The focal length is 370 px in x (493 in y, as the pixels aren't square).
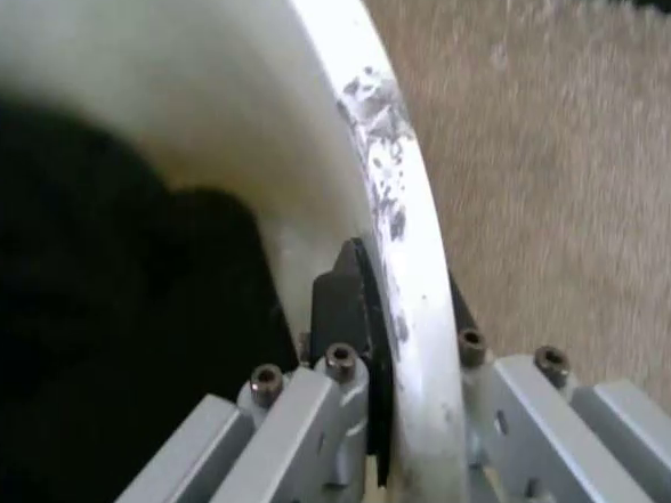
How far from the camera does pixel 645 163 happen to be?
32.4 centimetres

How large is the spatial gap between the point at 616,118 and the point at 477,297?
0.17 m

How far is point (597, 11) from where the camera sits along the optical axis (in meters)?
0.34

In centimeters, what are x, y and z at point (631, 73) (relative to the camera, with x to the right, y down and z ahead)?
(26.3, -11.9, 33.0)

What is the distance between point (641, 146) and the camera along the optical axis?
325 mm

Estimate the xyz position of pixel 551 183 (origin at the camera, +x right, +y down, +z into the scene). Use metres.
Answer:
(0.193, -0.046, 0.331)

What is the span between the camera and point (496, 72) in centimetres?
34.4

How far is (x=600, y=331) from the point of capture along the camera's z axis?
31.5 centimetres

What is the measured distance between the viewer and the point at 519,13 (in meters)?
0.34

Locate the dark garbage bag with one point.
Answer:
(104, 348)

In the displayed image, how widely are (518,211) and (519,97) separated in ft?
0.26

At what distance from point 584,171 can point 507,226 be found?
77mm

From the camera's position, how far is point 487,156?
33.9 centimetres

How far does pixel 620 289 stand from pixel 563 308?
0.162ft

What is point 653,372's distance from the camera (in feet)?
1.01
